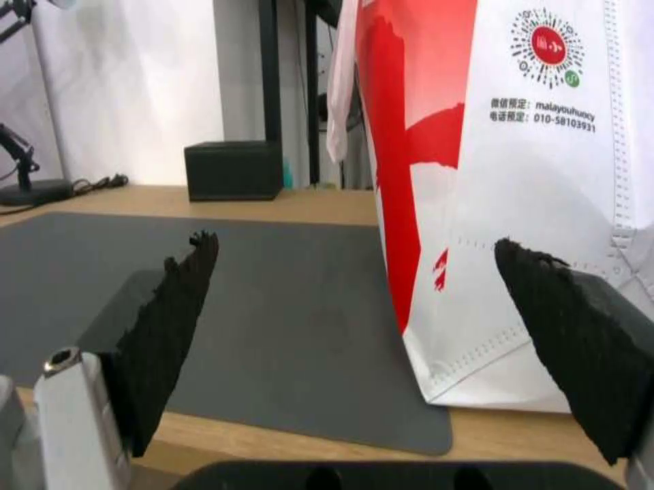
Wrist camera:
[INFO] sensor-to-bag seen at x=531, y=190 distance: 20.7 cm.
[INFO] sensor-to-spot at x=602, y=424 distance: 8.0 cm.
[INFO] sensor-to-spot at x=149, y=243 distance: 54.8 cm.
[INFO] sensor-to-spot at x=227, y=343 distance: 32.3 cm.
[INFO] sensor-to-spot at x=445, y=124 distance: 21.8 cm.
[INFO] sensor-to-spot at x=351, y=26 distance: 27.2 cm.
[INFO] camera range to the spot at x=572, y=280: 8.8 cm.
